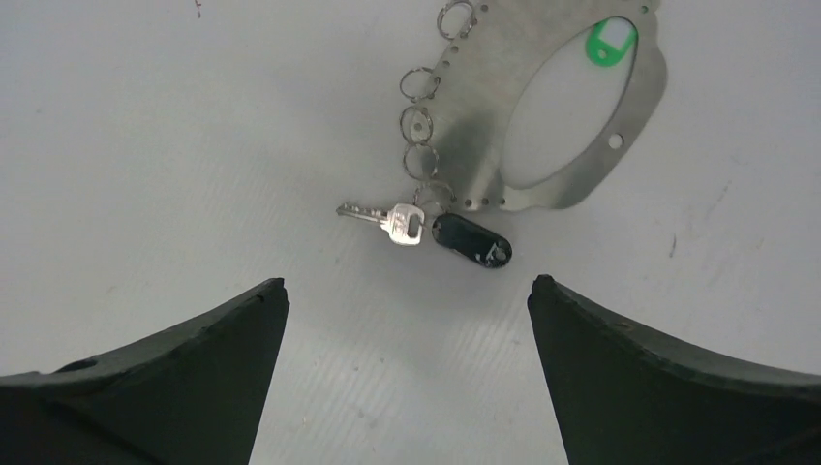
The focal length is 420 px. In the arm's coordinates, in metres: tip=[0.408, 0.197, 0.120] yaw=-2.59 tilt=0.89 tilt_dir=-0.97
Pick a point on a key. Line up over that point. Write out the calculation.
Key: at (400, 220)
Spot straight below the gripper: (420, 266)
Offset right in the picture ≈ -0.012 m
Offset up in the picture ≈ 0.027 m
Picture right, in the arm's axes = (cos(yaw), sin(yaw)) = (cos(-2.59), sin(-2.59)) = (-0.852, -0.524)
Picture up, in the arm's axes = (-sin(yaw), cos(yaw)) = (0.524, -0.852)
Move = offset right · picture right + offset up · picture up = -0.012 · (-0.852, -0.524) + 0.027 · (0.524, -0.852) = (0.024, -0.017) m
Goal = tip + move = (0.408, 0.197) + (0.024, -0.017) = (0.432, 0.180) m
Length of the move = √(0.024² + (-0.017)²) = 0.029 m
Lined up to begin with (within 0.02 m)? 0.029 ≥ 0.02, so no
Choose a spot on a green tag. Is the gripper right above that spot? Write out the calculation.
Green tag: at (605, 55)
Spot straight below the gripper: (420, 266)
Offset right in the picture ≈ 0.109 m
Offset up in the picture ≈ 0.123 m
Picture right, in the arm's axes = (cos(yaw), sin(yaw)) = (cos(-2.59), sin(-2.59)) = (-0.852, -0.524)
Picture up, in the arm's axes = (-sin(yaw), cos(yaw)) = (0.524, -0.852)
Move = offset right · picture right + offset up · picture up = 0.109 · (-0.852, -0.524) + 0.123 · (0.524, -0.852) = (-0.028, -0.162) m
Goal = tip + move = (0.408, 0.197) + (-0.028, -0.162) = (0.380, 0.035) m
Length of the move = √((-0.028)² + (-0.162)²) = 0.164 m
Lined up (within 0.02 m)? 0.164 ≥ 0.02, so no
